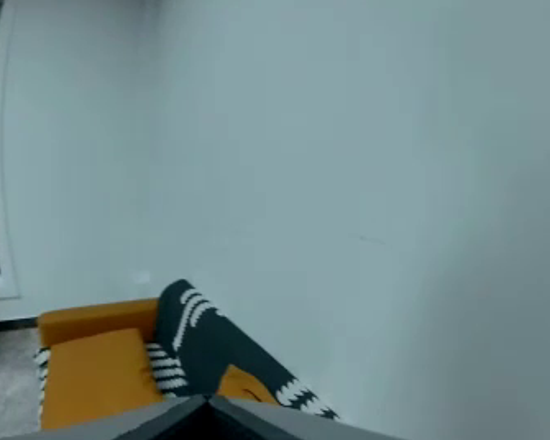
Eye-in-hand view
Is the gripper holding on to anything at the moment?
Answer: Nothing that can be seen
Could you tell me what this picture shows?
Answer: It shows the corner of a room with pale walls, where a mustard-orange sofa with a dark cover patterned in white sits low in the frame, behind a dark shape at the bottom edge.
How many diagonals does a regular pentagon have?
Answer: A regular pentagon has five diagonals.
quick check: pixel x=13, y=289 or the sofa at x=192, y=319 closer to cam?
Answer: the sofa at x=192, y=319
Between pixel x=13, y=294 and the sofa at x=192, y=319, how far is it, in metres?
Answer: 1.482 meters
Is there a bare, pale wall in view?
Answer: Yes, a plain pale wall fills most of the view.
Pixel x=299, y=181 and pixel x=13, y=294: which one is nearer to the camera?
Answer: pixel x=299, y=181
